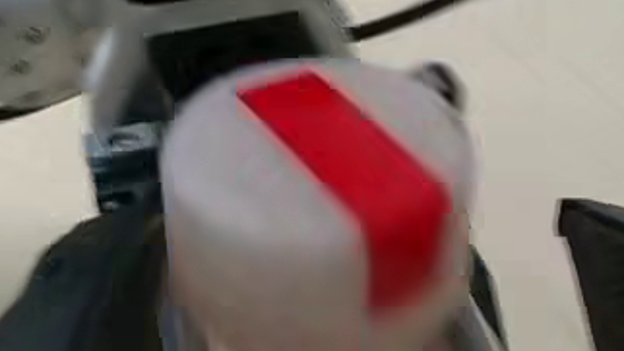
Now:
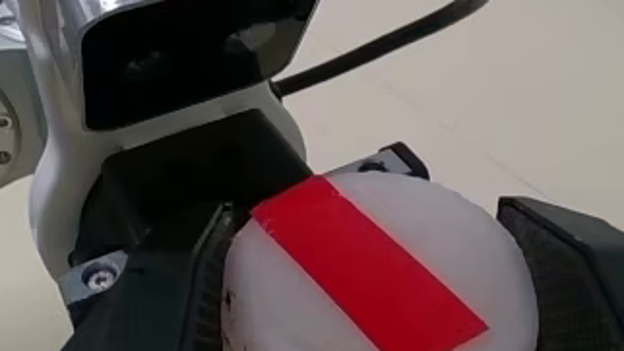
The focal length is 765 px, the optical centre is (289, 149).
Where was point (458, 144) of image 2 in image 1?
[582, 115]
